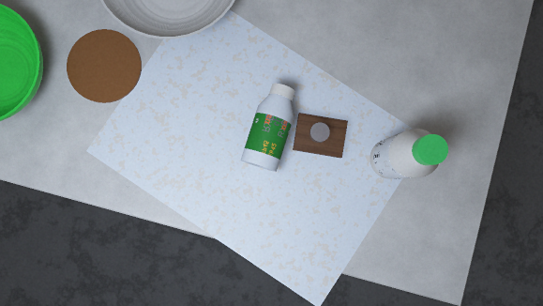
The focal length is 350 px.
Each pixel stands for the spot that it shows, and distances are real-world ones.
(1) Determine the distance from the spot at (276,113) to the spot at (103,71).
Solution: 23.8 cm.
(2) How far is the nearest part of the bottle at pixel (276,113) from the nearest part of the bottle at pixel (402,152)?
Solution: 11.0 cm.
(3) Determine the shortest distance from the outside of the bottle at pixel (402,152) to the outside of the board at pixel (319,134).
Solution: 3.7 cm.
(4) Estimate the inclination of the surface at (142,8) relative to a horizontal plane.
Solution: 26°.
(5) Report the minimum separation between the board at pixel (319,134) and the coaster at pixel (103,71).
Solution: 21.5 cm.
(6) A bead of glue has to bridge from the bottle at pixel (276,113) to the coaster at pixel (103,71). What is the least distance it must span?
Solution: 16.4 cm.
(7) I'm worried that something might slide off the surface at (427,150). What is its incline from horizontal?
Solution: 0°.
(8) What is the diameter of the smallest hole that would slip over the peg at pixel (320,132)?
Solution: 2.4 cm.
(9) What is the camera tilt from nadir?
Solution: 6°.
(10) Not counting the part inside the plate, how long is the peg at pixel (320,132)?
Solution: 1.2 cm.
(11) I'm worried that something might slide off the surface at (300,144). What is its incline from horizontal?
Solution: 0°.
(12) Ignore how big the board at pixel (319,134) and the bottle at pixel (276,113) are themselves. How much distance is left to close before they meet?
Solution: 1.0 cm.
